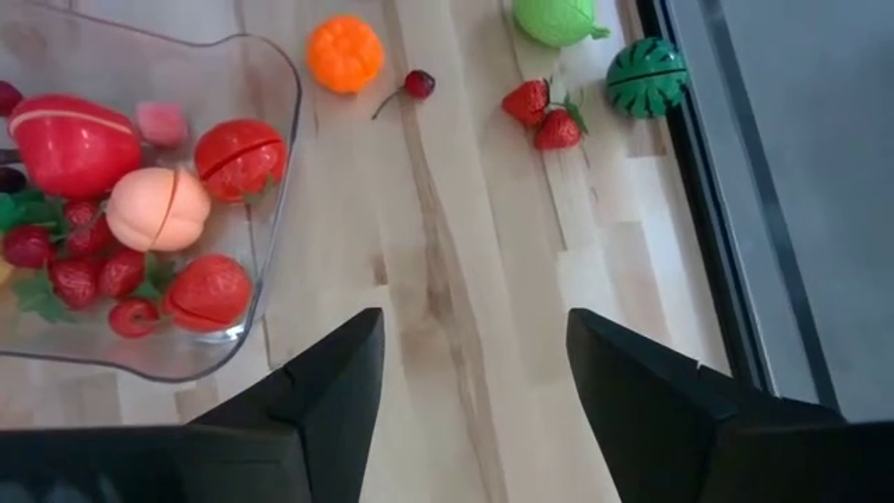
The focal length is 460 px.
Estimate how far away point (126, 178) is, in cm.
25.5
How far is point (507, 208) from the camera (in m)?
0.358
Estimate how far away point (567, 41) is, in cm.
37.0
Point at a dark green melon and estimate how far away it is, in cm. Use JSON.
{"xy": [647, 77], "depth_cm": 34.8}
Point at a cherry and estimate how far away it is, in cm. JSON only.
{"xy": [416, 84], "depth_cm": 33.9}
